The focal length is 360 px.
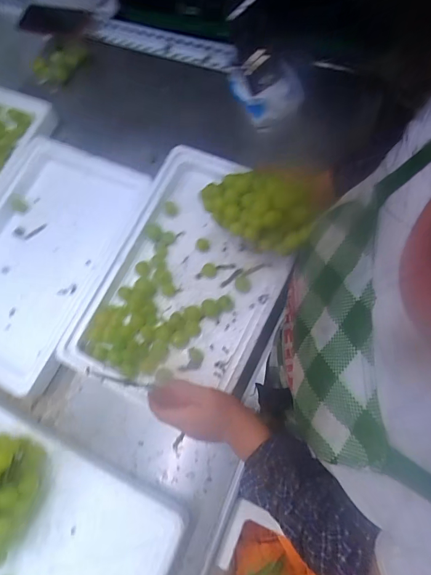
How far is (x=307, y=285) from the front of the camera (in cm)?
35.9

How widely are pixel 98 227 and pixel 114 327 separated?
0.650 ft

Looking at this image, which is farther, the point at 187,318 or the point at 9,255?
the point at 9,255

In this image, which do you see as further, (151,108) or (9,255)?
(151,108)

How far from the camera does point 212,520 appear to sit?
539mm

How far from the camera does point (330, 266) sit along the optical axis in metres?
0.334

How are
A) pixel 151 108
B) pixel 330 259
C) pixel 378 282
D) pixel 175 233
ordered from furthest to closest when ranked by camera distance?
1. pixel 151 108
2. pixel 175 233
3. pixel 330 259
4. pixel 378 282

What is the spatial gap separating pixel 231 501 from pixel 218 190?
468 mm

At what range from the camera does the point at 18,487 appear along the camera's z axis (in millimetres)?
509

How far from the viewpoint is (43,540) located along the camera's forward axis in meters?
0.539

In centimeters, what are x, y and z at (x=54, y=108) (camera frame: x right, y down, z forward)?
(-34.3, -38.1, 77.1)

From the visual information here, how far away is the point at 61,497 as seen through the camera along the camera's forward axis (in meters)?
0.547

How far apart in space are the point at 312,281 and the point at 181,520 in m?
0.389

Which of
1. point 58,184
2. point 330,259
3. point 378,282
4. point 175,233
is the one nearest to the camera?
point 378,282

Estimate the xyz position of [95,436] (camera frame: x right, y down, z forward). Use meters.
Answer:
(-0.195, 0.241, 0.587)

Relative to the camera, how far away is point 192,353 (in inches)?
23.21

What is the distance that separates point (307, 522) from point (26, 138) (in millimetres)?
840

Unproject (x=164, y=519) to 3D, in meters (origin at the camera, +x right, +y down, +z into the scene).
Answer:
(-0.071, 0.325, 0.509)

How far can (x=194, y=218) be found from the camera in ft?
2.168

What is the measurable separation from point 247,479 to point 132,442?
0.228 m

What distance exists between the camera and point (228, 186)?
53.1 cm

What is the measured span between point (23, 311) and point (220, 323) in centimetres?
37.2

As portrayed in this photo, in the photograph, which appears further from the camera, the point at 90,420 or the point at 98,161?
the point at 98,161
